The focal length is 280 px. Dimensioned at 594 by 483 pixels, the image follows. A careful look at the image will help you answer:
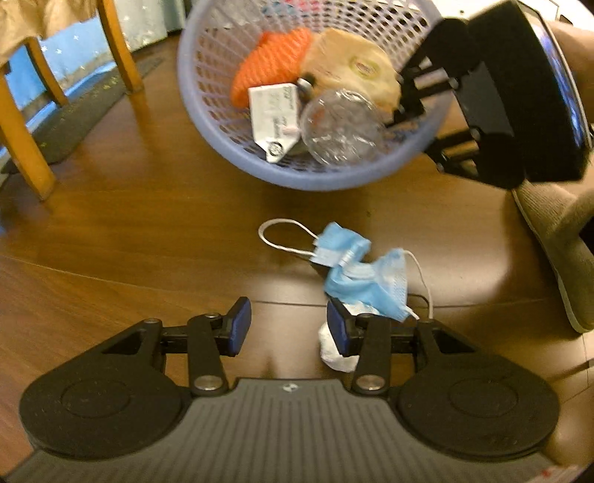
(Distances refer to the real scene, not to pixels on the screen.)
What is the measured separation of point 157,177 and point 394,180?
339mm

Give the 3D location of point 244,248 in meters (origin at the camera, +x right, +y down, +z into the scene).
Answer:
(-0.053, 0.011, 0.293)

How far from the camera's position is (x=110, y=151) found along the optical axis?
0.42m

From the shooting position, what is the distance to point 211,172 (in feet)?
1.20

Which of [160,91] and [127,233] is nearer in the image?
[127,233]

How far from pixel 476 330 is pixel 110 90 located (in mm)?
1001

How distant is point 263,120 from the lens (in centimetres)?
22.6

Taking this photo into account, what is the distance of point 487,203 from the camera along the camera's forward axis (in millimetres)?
330

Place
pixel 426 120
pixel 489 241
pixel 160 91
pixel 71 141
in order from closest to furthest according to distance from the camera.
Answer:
pixel 426 120
pixel 489 241
pixel 71 141
pixel 160 91

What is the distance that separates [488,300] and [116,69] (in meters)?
1.24

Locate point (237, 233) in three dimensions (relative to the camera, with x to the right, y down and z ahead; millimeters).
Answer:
(-64, -6, 306)

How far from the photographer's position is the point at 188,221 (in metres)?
0.32

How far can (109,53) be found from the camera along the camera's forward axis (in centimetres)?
70.3

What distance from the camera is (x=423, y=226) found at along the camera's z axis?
30.5 centimetres

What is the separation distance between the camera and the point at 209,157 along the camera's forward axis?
38.8cm

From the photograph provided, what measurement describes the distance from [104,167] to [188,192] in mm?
209

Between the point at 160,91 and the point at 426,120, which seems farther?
the point at 160,91
